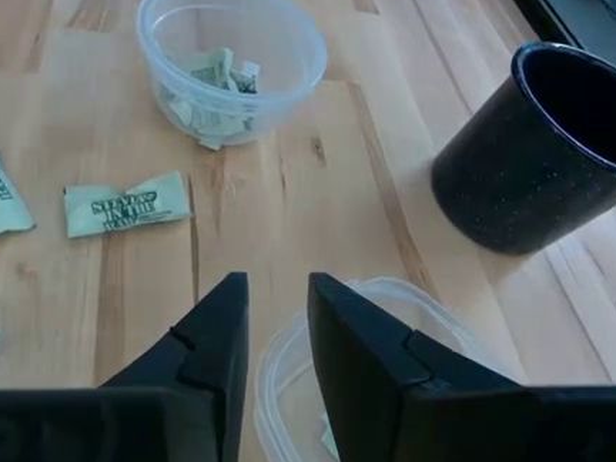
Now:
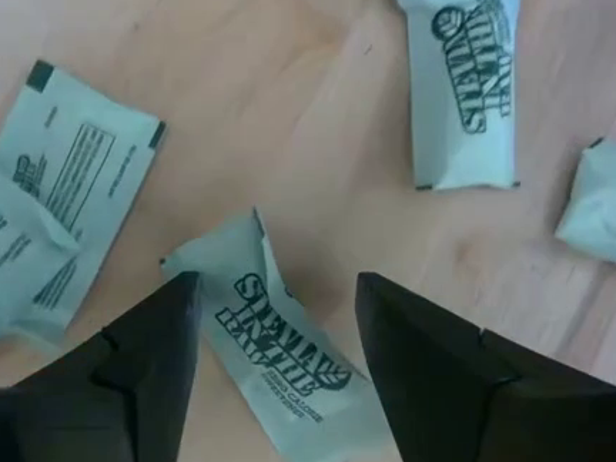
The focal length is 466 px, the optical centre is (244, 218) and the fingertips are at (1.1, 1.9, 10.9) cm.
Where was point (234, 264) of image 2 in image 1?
out of view
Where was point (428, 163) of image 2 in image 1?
out of view
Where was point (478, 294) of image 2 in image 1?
[39, 281]
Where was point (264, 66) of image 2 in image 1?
out of view
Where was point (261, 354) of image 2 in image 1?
out of view
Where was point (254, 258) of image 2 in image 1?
out of view
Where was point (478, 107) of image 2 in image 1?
out of view
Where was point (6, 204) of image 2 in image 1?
out of view
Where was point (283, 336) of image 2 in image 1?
out of view
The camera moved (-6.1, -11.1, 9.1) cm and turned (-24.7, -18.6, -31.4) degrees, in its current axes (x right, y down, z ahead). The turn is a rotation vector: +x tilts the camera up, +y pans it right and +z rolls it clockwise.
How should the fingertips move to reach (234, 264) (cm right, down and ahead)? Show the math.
In image 1: out of view, so can't triangulate
Estimated depth ≈ 10.1 cm
Right of the camera = (x - centre x) * depth / focal length = (234 - 244) * 10.1 / 466 = -0.2 cm
Down from the camera = (y - centre y) * depth / focal length = (264 - 218) * 10.1 / 466 = 1.0 cm
Offset = (right, down, depth) - fingertips = (-0.2, 1.0, 10.1) - (1.1, 1.9, 10.9) = (-1.3, -0.9, -0.8) cm
Between the fingers? maybe
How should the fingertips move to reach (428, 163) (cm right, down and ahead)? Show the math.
In image 1: out of view, so can't triangulate
Estimated depth ≈ 10.8 cm
Right of the camera = (x - centre x) * depth / focal length = (428 - 244) * 10.8 / 466 = 4.3 cm
Down from the camera = (y - centre y) * depth / focal length = (163 - 218) * 10.8 / 466 = -1.3 cm
Offset = (right, down, depth) - fingertips = (4.3, -1.3, 10.8) - (1.1, 1.9, 10.9) = (3.2, -3.2, -0.1) cm
Between the fingers? no
